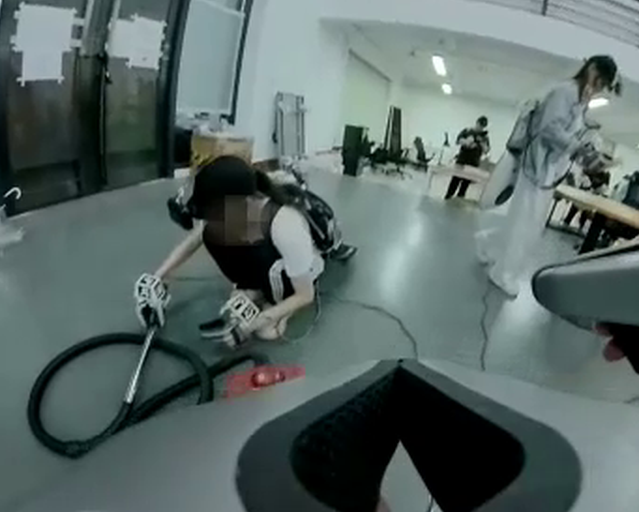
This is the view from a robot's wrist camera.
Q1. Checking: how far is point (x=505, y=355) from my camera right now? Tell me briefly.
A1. The camera is separated from point (x=505, y=355) by 1.08 m.

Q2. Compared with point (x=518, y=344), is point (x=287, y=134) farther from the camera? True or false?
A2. True.

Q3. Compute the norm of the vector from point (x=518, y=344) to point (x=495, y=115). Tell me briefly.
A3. The actual distance between point (x=518, y=344) and point (x=495, y=115) is close to 5.96 m.

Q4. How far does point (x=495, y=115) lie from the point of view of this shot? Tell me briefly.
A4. Relative to the camera, point (x=495, y=115) sits at a depth of 4.94 m.

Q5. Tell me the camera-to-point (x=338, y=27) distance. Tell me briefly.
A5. Measured from the camera, point (x=338, y=27) is 3.63 m away.

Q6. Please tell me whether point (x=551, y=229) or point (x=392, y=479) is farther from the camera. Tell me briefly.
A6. Measured from the camera, the farther of point (x=551, y=229) and point (x=392, y=479) is point (x=551, y=229).

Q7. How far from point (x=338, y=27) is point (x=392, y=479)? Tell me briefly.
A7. Measured in 3D, the distance from point (x=392, y=479) to point (x=338, y=27) is 5.12 m.

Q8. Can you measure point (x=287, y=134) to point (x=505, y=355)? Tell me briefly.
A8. The distance separating point (x=287, y=134) and point (x=505, y=355) is roughly 3.53 m.

